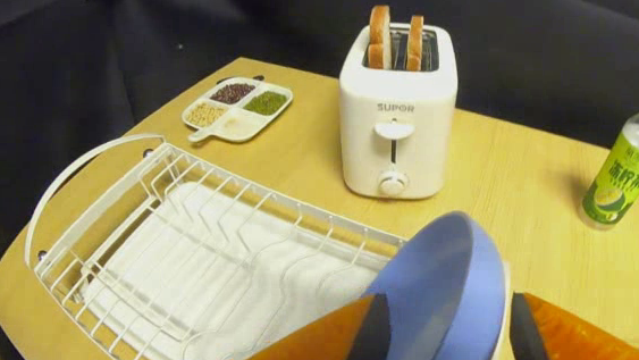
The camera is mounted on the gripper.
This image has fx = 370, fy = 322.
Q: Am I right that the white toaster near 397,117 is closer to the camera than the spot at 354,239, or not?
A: Yes.
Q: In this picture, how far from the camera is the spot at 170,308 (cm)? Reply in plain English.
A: 35.5 centimeters from the camera.
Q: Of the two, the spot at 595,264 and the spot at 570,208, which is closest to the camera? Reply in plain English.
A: The spot at 595,264, by the look of it.
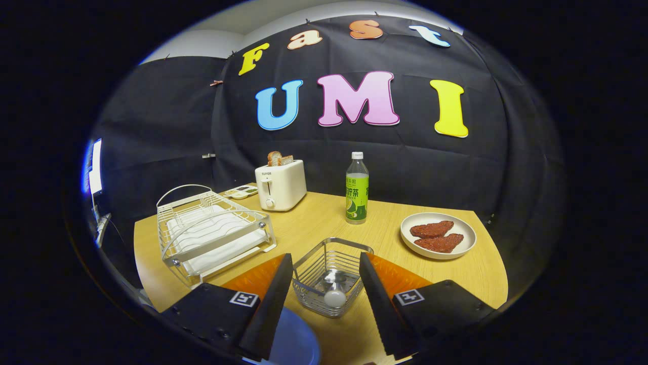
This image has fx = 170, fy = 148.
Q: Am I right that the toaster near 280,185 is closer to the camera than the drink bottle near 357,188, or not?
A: No.
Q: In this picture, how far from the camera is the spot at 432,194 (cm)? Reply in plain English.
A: 59.9 centimeters from the camera.
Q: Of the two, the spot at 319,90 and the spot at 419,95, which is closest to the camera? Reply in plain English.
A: The spot at 419,95, by the look of it.
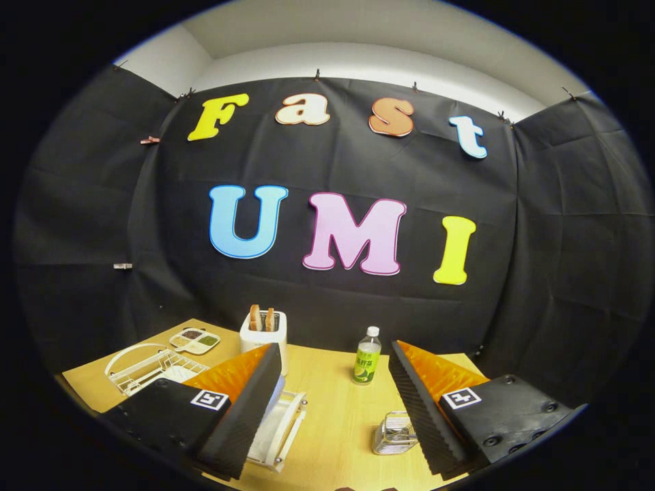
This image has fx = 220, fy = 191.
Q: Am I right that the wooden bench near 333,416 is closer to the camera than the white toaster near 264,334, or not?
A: Yes.
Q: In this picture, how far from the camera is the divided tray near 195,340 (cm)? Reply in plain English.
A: 61.8 centimeters from the camera.
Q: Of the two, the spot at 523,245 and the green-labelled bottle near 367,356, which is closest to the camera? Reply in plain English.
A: The green-labelled bottle near 367,356, by the look of it.
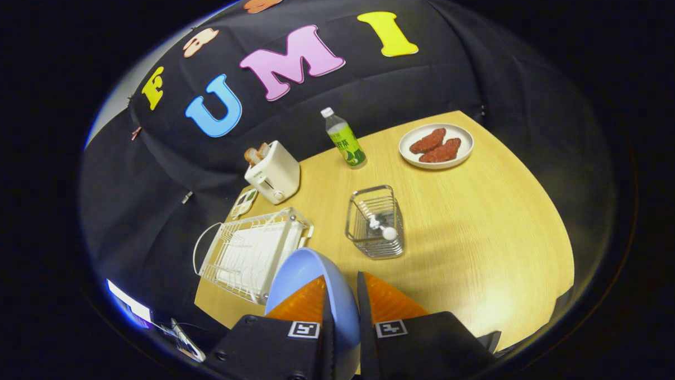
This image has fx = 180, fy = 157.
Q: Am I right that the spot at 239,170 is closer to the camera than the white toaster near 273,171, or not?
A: No.
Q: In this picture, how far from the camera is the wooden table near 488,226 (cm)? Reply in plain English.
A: 21.9 centimeters from the camera.
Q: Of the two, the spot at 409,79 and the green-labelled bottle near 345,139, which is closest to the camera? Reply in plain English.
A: The green-labelled bottle near 345,139, by the look of it.
